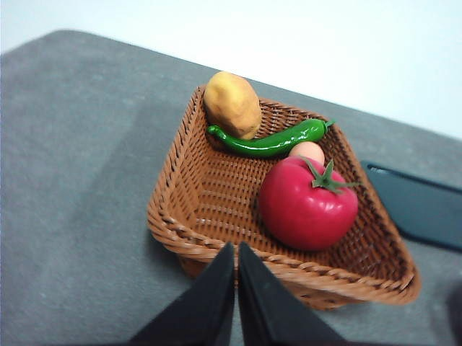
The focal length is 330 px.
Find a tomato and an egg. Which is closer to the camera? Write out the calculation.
Tomato: pixel (308, 218), depth ≈ 25.9 cm
Egg: pixel (308, 149), depth ≈ 38.1 cm
Comparison: 25.9 < 38.1
Closer to the camera: tomato
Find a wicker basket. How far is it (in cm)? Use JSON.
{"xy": [203, 203], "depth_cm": 31.1}
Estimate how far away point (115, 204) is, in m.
0.290
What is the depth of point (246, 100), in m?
0.364
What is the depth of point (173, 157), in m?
0.262
